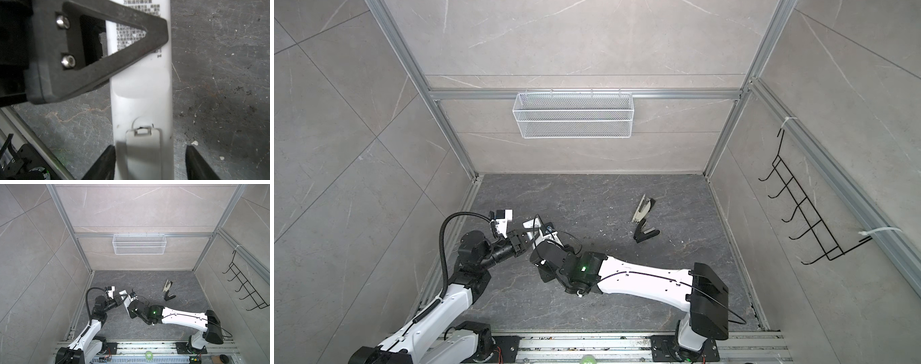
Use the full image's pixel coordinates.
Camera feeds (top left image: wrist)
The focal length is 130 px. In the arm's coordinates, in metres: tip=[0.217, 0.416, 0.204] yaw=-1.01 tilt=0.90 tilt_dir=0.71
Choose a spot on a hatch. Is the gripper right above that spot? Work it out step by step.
Hatch: pixel (143, 151)
Going straight down, the gripper lands at: (149, 150)
Error right in the image: about -0.004 m
Error up in the image: about 0.000 m
Image right, in the arm's axes = (cos(yaw), sin(yaw)) = (cos(-1.01), sin(-1.01)) = (0.532, -0.847)
Image up, in the arm's axes = (-sin(yaw), cos(yaw)) = (0.847, 0.532)
Move = error right * image right + error up * image up = -0.004 * (0.532, -0.847) + 0.000 * (0.847, 0.532) = (-0.002, 0.003) m
New position = tip + move = (0.217, 0.416) + (-0.002, 0.003) = (0.215, 0.419) m
Distance to move = sqrt((-0.002)^2 + 0.003^2) = 0.004 m
Lined up (within 0.02 m)? 0.004 < 0.02, so yes
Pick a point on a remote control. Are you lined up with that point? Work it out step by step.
Remote control: pixel (142, 90)
Going straight down, the gripper lands at: (149, 150)
Error right in the image: about -0.002 m
Error up in the image: about 0.039 m
Image right, in the arm's axes = (cos(yaw), sin(yaw)) = (cos(-1.01), sin(-1.01)) = (0.532, -0.847)
Image up, in the arm's axes = (-sin(yaw), cos(yaw)) = (0.847, 0.532)
Move = error right * image right + error up * image up = -0.002 * (0.532, -0.847) + 0.039 * (0.847, 0.532) = (0.032, 0.022) m
New position = tip + move = (0.217, 0.416) + (0.032, 0.022) = (0.249, 0.438) m
Distance to move = sqrt(0.032^2 + 0.022^2) = 0.039 m
Lined up (within 0.02 m)? 0.039 >= 0.02, so no
